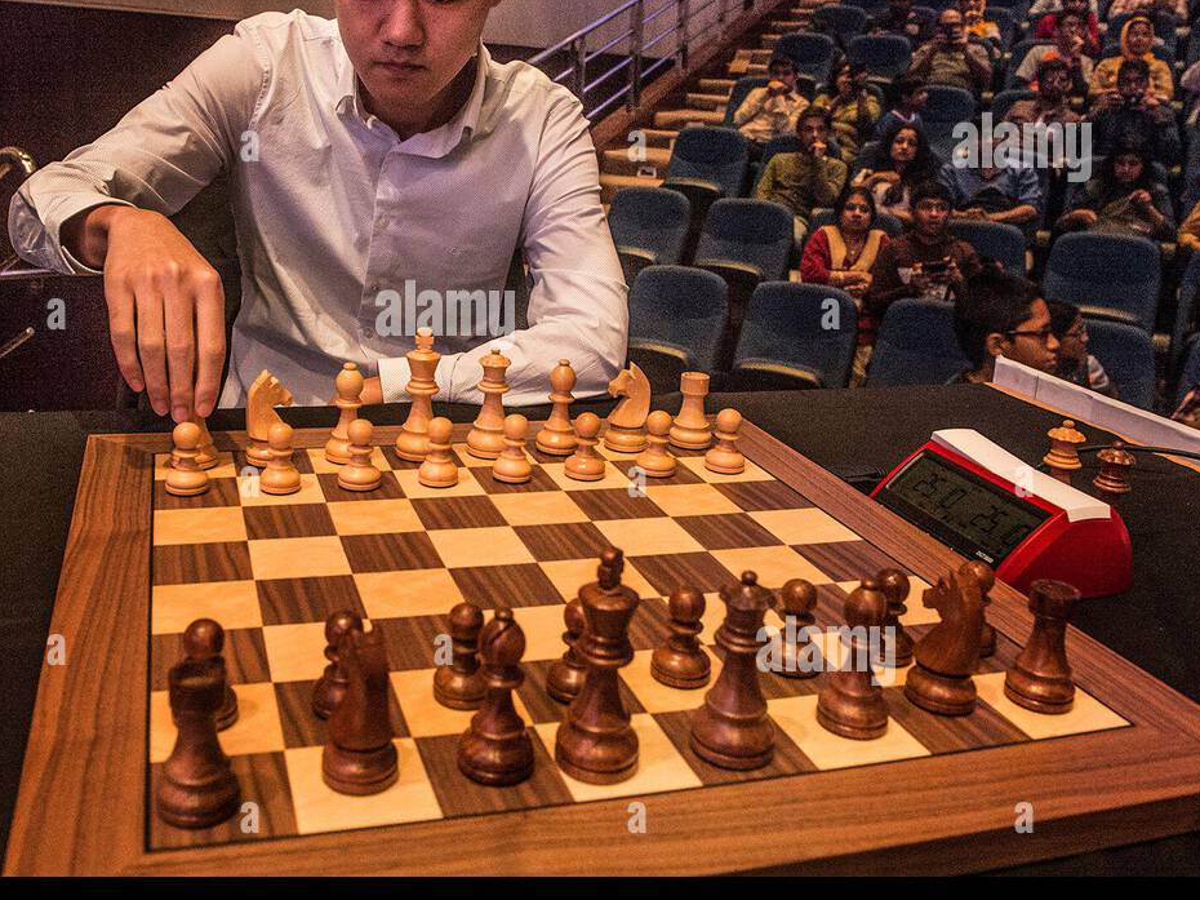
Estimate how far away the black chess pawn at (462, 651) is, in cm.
91.4
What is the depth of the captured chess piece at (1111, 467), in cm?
135.7
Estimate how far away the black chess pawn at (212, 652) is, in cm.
83.2
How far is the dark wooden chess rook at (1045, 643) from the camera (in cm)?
95.8
